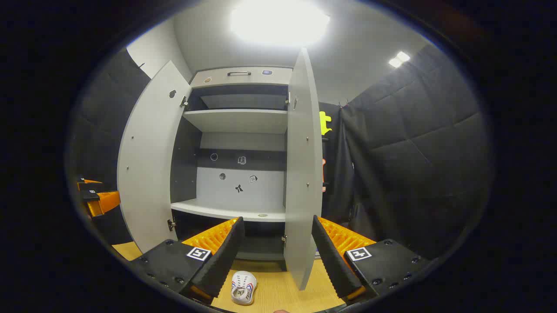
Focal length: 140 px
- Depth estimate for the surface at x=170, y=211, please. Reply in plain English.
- Seen from the camera, the surface at x=170, y=211 lies at a depth of 375 mm.
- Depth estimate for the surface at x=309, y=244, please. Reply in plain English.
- Seen from the camera, the surface at x=309, y=244 lies at a depth of 182 mm.
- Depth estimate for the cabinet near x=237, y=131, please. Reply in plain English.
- Seen from the camera, the cabinet near x=237, y=131 lies at a depth of 723 mm.
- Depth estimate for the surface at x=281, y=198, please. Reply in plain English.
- Seen from the camera, the surface at x=281, y=198 lies at a depth of 711 mm.
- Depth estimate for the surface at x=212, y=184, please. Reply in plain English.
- Seen from the camera, the surface at x=212, y=184 lies at a depth of 675 mm.
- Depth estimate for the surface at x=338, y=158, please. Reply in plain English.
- Seen from the camera, the surface at x=338, y=158 lies at a depth of 1149 mm.
